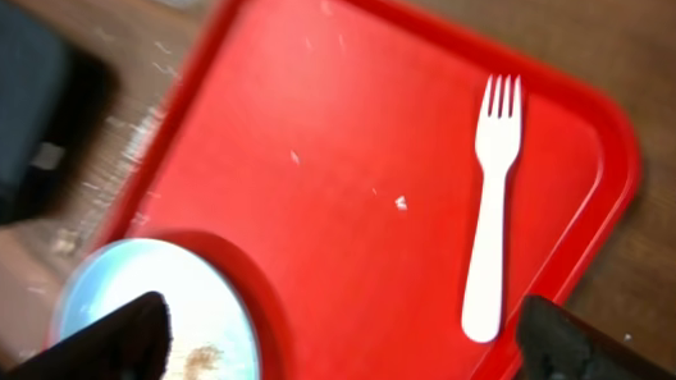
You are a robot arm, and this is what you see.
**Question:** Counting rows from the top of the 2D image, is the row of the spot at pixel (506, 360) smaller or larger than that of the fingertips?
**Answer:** Larger.

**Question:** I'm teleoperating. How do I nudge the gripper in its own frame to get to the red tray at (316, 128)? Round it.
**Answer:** Left: 2 cm / down: 3 cm / forward: 21 cm.

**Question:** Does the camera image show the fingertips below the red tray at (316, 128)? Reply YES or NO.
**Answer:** YES.

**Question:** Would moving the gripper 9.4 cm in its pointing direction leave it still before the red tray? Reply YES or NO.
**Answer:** YES.

